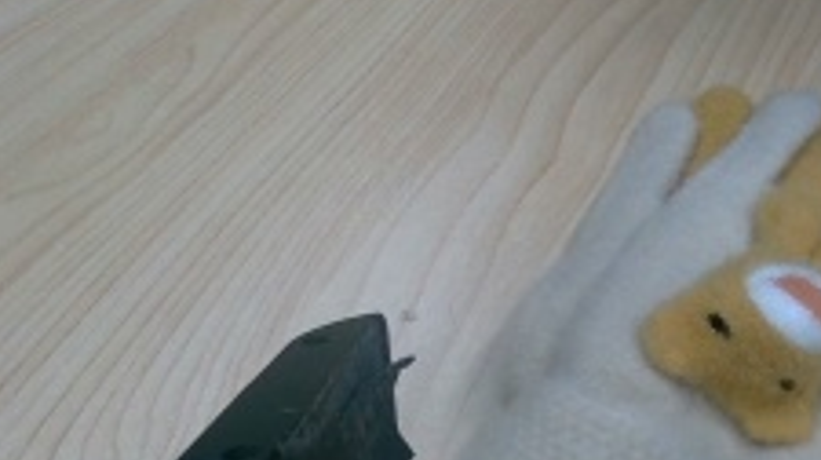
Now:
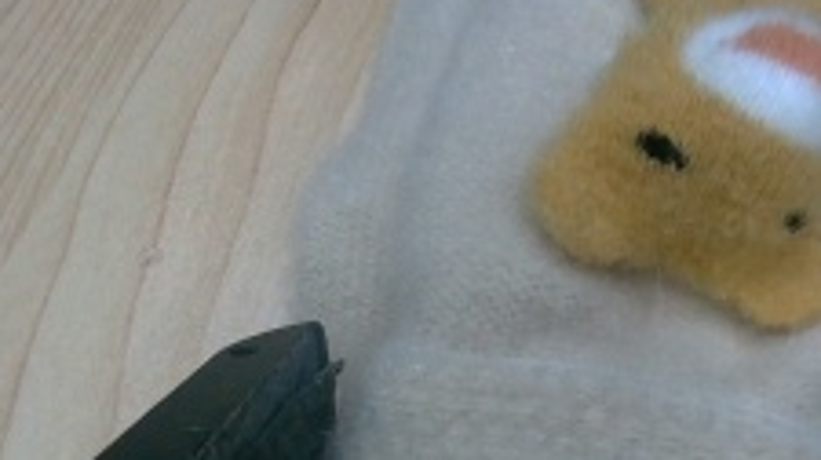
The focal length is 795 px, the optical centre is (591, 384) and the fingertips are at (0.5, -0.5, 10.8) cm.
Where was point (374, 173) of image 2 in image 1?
[568, 292]
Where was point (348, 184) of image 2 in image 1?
[553, 294]
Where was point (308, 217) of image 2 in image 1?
[523, 308]
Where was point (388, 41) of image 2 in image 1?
[597, 210]
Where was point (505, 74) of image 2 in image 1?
[656, 258]
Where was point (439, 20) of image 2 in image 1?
[635, 207]
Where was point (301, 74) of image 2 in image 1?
[525, 217]
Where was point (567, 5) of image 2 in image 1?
[709, 225]
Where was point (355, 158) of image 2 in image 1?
[561, 281]
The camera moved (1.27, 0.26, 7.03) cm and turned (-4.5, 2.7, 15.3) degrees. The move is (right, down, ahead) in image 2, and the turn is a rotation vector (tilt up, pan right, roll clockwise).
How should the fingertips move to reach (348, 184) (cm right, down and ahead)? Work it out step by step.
Match in image 1: (553, 294)
Lens distortion: small
Corrected for the turn = (553, 294) rotated by (4.5, -2.7, -15.3) degrees = (484, 249)
Disparity in x = 484 - 348 = 136 px
Pixels from centre = 484 - 591 = -107 px
Depth = (focal length * move right - pixels from centre * move ahead) / disparity = (795 * 1.27 - (-107) * 7.03) / 136 = (1009.65 - (-752.21)) / 136 = 1761.86 / 136 = 13.0 cm
Right of the camera = (x - centre x) * depth / focal length = (348 - 591) * 13.0 / 795 = -4.0 cm
Down from the camera = (y - centre y) * depth / focal length = (184 - 384) * 13.0 / 795 = -3.3 cm
From the fingertips = (right, down, depth) - fingertips = (-4.0, -3.3, 13.0) - (0.5, -0.5, 10.8) = (-4.5, -2.8, 2.2) cm
Between the fingers? no
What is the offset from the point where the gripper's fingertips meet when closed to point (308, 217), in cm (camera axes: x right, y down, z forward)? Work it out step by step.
Match in image 1: (523, 308)
Lens distortion: small
Corrected for the turn = (523, 308) rotated by (4.5, -2.7, -15.3) degrees = (458, 271)
Disparity in x = 458 - 308 = 150 px
Pixels from centre = 458 - 591 = -133 px
Depth = (focal length * move right - pixels from centre * move ahead) / disparity = (795 * 1.27 - (-133) * 7.03) / 150 = (1009.65 - (-934.99)) / 150 = 1944.64 / 150 = 13.0 cm
Right of the camera = (x - centre x) * depth / focal length = (308 - 591) * 13.0 / 795 = -4.6 cm
Down from the camera = (y - centre y) * depth / focal length = (217 - 384) * 13.0 / 795 = -2.7 cm
From the fingertips = (right, down, depth) - fingertips = (-4.6, -2.7, 13.0) - (0.5, -0.5, 10.8) = (-5.1, -2.2, 2.2) cm
Between the fingers? no
